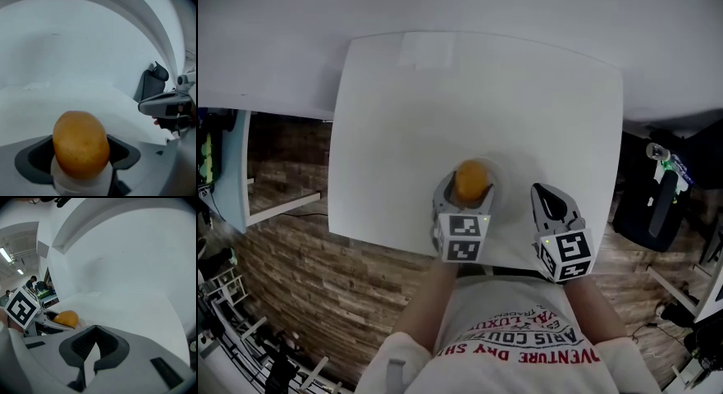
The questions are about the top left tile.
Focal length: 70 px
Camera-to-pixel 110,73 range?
506 mm
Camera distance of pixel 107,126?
172 mm
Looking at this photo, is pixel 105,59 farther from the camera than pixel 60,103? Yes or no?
yes
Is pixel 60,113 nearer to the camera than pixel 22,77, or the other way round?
pixel 60,113
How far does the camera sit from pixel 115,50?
430 mm
